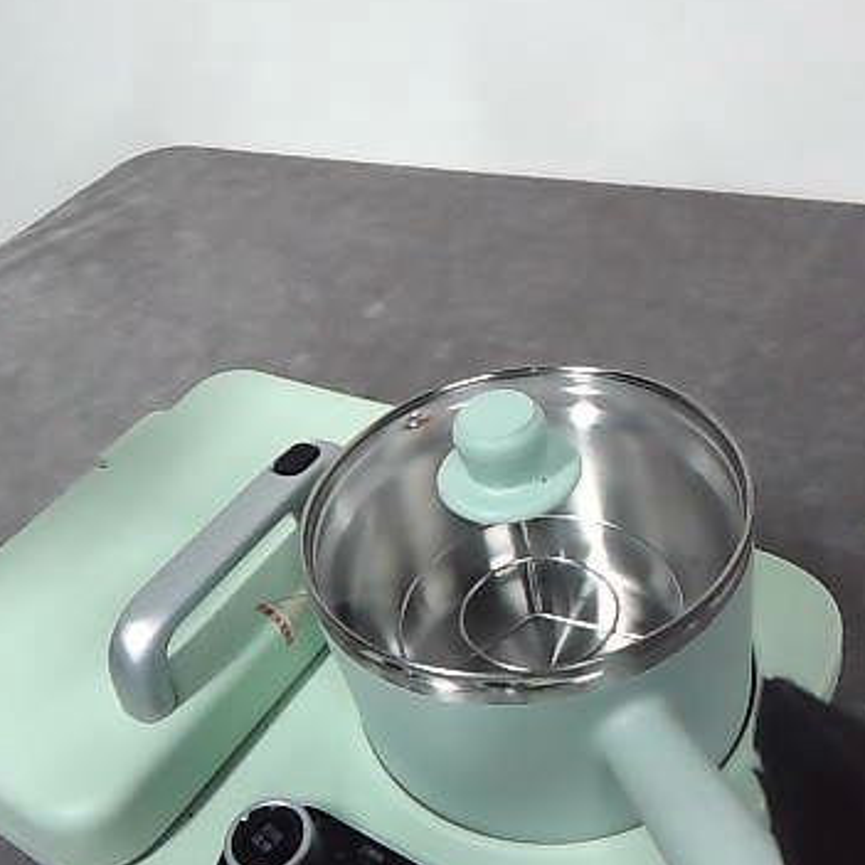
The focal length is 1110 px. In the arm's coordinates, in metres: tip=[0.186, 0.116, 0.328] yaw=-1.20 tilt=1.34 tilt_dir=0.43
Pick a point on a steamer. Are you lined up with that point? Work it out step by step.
Steamer: pixel (528, 605)
Where the gripper would land if lowered vertically: below the picture
Offset right in the picture ≈ 0.016 m
Offset up in the picture ≈ 0.224 m
Picture right, in the arm's axes = (cos(yaw), sin(yaw)) = (cos(-1.20), sin(-1.20)) = (0.362, -0.932)
Picture up, in the arm's axes = (-sin(yaw), cos(yaw)) = (0.932, 0.362)
Move = offset right × picture right + offset up × picture up = 0.016 × (0.362, -0.932) + 0.224 × (0.932, 0.362) = (0.215, 0.066) m
New position = tip + move = (0.186, 0.116) + (0.215, 0.066) = (0.401, 0.182) m
Length of the move = √(0.215² + 0.066²) = 0.225 m
Lined up (within 0.02 m)? 0.225 ≥ 0.02, so no
